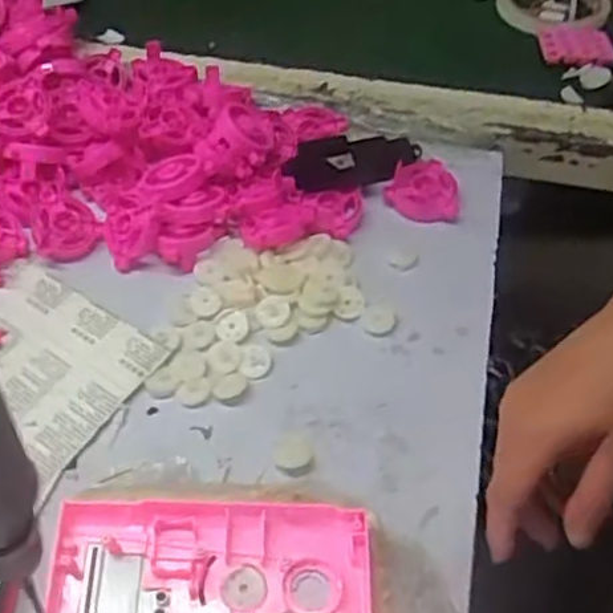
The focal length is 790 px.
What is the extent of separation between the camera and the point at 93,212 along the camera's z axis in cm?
59.3

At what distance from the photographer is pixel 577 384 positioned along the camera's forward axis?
0.426 m

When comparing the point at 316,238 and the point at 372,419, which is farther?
the point at 316,238

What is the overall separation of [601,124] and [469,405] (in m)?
0.283

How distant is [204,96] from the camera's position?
628 millimetres

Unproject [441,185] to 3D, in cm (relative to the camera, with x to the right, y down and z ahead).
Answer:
(10.0, -9.1, 61.3)

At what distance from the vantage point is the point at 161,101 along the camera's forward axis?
2.063ft

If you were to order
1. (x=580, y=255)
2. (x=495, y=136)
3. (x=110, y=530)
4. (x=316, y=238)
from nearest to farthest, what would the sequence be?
(x=110, y=530) → (x=316, y=238) → (x=495, y=136) → (x=580, y=255)

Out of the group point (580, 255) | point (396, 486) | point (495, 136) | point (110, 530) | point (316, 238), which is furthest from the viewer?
point (580, 255)

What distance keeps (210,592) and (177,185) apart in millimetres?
297

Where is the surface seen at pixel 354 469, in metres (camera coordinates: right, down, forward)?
(0.029, 0.099, 0.485)

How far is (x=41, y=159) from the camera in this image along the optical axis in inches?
23.00

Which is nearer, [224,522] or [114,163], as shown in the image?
[224,522]

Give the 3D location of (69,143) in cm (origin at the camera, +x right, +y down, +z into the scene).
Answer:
(-18.3, -12.6, 59.9)

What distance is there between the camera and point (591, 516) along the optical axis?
1.386 ft

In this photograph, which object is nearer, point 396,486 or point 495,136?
point 396,486

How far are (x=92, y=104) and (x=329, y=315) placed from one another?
0.248 m

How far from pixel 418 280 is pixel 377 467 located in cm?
14.7

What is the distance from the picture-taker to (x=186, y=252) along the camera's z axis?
22.03 inches

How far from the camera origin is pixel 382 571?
16.11 inches

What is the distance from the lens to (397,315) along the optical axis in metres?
0.549

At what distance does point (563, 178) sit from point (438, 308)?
0.689 feet

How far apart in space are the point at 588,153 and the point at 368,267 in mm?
213
